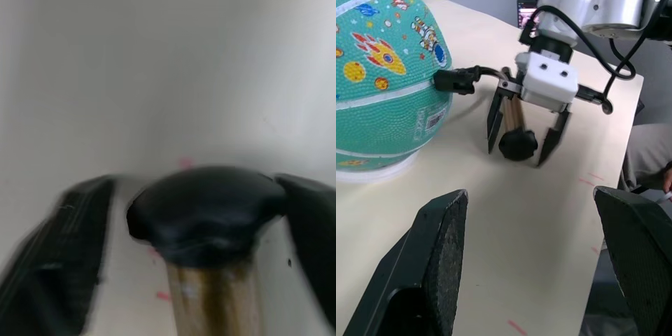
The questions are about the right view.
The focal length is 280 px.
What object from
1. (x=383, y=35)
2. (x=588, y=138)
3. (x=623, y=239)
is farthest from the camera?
(x=588, y=138)

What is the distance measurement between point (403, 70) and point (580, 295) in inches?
8.98

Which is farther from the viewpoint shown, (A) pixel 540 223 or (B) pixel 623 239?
(A) pixel 540 223

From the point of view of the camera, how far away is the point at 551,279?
0.247 metres

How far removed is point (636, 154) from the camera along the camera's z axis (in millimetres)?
962

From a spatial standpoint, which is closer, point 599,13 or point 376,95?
point 376,95

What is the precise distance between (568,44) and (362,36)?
199 millimetres

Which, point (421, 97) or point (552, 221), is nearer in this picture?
point (421, 97)

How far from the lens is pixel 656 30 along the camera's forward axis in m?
0.280

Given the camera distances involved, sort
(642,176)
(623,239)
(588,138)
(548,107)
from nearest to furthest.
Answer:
1. (623,239)
2. (548,107)
3. (588,138)
4. (642,176)

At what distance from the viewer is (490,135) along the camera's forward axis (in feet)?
1.091

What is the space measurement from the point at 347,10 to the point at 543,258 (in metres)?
0.241

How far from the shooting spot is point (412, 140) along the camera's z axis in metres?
0.236

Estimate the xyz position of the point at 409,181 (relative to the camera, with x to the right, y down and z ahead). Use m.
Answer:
(-0.098, 0.014, 0.295)

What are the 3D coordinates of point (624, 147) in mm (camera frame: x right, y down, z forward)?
(187, -32, 438)

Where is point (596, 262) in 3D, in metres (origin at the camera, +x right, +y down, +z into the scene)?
(0.089, 0.091, 0.269)

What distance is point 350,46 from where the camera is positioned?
17.4 centimetres

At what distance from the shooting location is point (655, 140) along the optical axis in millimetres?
966

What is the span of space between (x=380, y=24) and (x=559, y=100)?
150 mm

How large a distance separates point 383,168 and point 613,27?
0.864 ft

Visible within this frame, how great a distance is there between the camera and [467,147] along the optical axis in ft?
1.164

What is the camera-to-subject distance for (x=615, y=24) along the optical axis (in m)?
0.268
